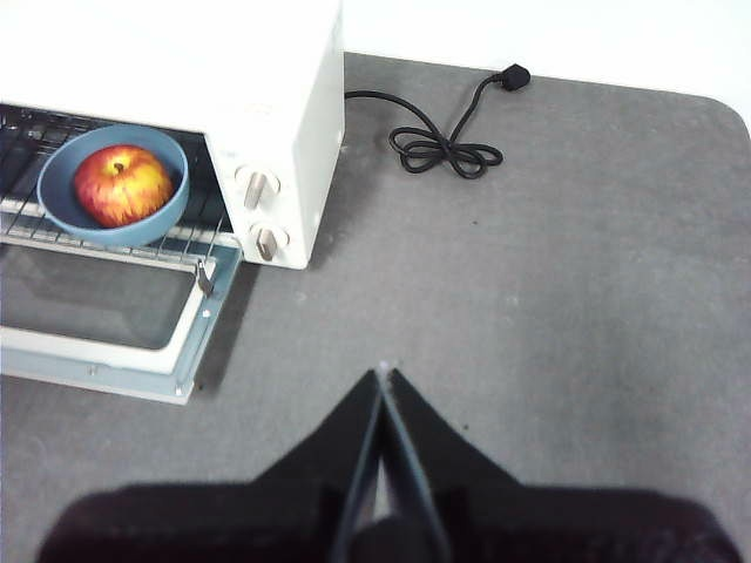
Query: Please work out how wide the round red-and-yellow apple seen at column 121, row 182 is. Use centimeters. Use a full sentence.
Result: The round red-and-yellow apple seen at column 121, row 182 is approximately 7.2 centimeters in width.
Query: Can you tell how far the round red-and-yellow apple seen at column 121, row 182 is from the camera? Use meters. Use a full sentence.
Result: Looking through the camera, the round red-and-yellow apple seen at column 121, row 182 is about 0.431 meters away.
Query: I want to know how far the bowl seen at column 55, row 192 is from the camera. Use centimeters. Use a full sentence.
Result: In this image, the depth of the bowl seen at column 55, row 192 is roughly 44.4 centimeters.
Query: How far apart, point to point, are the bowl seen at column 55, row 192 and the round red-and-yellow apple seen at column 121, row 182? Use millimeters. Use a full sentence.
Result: The bowl seen at column 55, row 192 and the round red-and-yellow apple seen at column 121, row 182 sit about 63 millimeters from each other.
